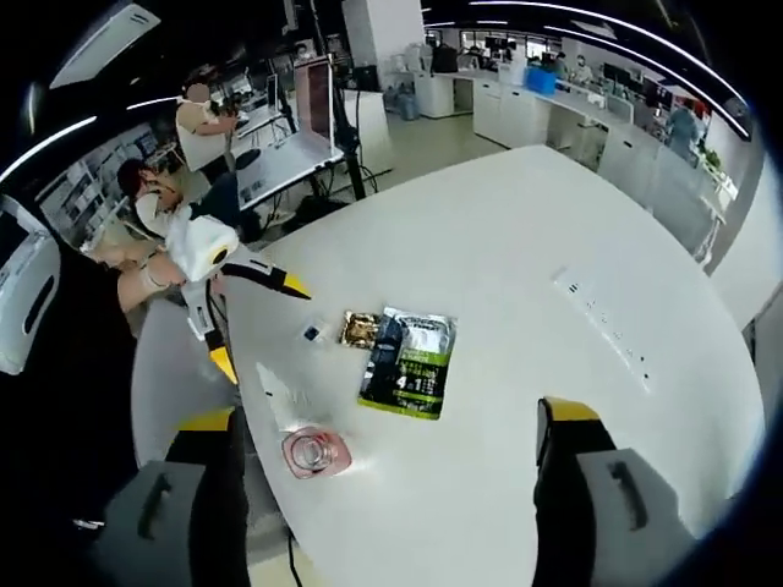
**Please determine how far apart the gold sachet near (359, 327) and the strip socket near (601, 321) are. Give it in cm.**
Just about 42.2 centimetres.

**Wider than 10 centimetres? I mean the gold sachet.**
No

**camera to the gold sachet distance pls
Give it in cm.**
That's 40.3 centimetres.

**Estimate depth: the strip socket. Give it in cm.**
Looks like 33.5 centimetres.

